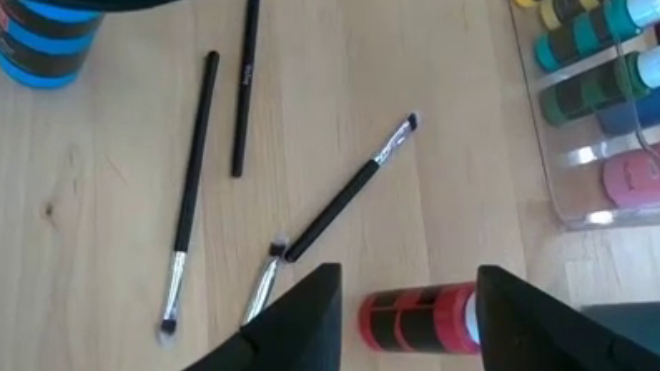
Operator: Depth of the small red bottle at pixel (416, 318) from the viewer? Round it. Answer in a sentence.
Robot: The estimated depth of the small red bottle at pixel (416, 318) from the camera is 10 inches.
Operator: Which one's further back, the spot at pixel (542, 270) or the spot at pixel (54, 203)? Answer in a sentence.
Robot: Of the two, the spot at pixel (542, 270) and the spot at pixel (54, 203), the farther is the spot at pixel (542, 270).
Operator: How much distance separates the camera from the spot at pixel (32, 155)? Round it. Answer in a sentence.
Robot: The camera sees the spot at pixel (32, 155) at a depth of 9 inches.
